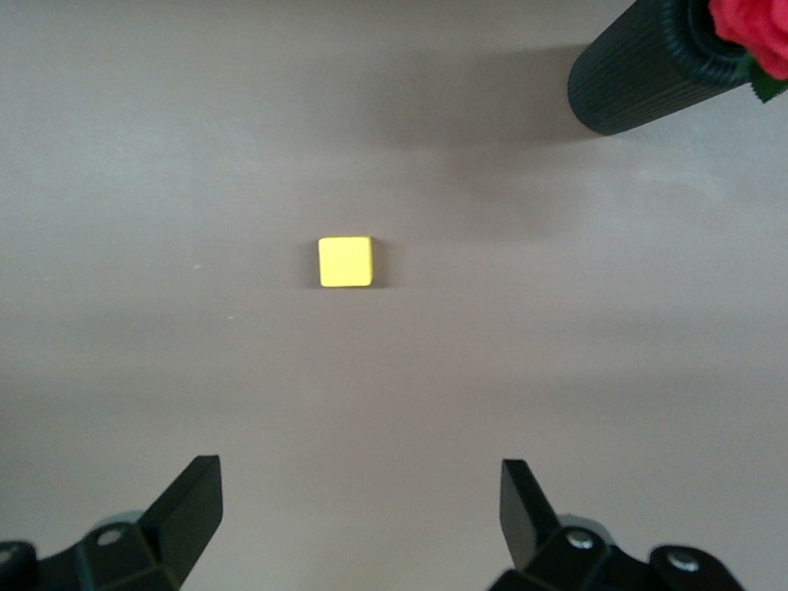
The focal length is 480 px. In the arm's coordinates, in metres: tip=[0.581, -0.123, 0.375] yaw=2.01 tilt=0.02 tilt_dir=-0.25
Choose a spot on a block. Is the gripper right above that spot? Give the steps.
Block: pixel (345, 261)
Spot straight below the gripper: (389, 305)
Gap right in the picture ≈ -0.042 m
Gap up in the picture ≈ 0.053 m
Picture right, in the arm's axes = (cos(yaw), sin(yaw)) = (cos(2.01), sin(2.01)) = (-0.425, 0.905)
Picture up, in the arm's axes = (-sin(yaw), cos(yaw)) = (-0.905, -0.425)
Move = gap right · picture right + gap up · picture up = -0.042 · (-0.425, 0.905) + 0.053 · (-0.905, -0.425) = (-0.030, -0.061) m
Target = tip + move = (0.581, -0.123) + (-0.030, -0.061) = (0.551, -0.184) m
Distance to move = √((-0.030)² + (-0.061)²) = 0.068 m
Lined up (within 0.02 m)? 0.068 ≥ 0.02, so no
